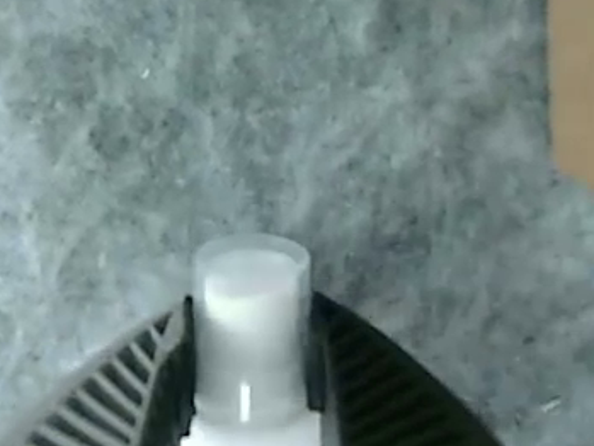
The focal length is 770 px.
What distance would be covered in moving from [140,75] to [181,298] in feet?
0.124

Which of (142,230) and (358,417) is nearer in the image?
(358,417)

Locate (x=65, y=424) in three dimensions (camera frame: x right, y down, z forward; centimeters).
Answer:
(-3.1, 2.7, 10.1)

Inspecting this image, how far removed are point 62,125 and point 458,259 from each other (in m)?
0.069

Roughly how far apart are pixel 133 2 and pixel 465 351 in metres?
0.080

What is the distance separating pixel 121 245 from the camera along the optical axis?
129mm

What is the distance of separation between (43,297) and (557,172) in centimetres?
8.8

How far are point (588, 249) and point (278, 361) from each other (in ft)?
0.180

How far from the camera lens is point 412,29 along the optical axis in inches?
4.77

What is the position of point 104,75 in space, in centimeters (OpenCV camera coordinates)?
(-3.1, -2.4, 12.3)

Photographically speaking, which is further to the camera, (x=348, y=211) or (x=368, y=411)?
(x=348, y=211)

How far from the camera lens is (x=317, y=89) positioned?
123 millimetres

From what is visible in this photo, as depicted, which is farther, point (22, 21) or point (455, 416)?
point (22, 21)

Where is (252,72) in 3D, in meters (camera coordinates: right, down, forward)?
(-0.007, -0.024, 0.123)

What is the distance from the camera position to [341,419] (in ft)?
0.338

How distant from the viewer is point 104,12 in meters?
0.121

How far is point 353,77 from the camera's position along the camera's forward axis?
4.83 inches

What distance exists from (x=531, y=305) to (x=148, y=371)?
0.214 ft

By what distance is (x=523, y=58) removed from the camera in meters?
0.121

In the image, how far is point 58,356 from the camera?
0.133 m

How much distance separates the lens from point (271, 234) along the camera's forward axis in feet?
0.421
